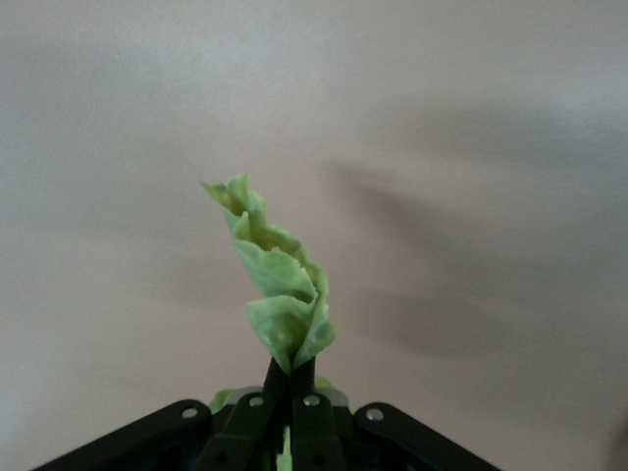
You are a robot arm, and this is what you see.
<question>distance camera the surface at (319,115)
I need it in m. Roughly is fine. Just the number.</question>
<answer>0.26</answer>
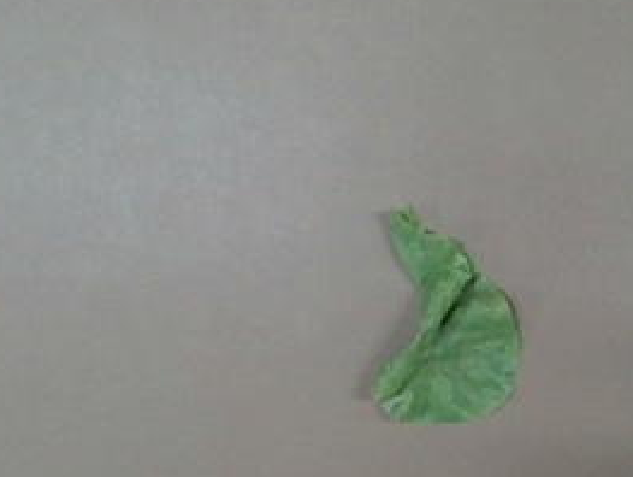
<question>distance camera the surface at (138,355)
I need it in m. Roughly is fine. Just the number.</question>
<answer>0.64</answer>
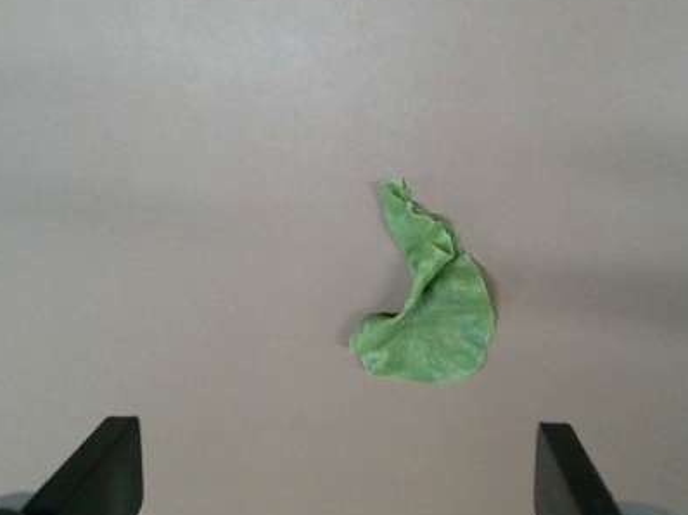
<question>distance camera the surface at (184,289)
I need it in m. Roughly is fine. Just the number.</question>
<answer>0.51</answer>
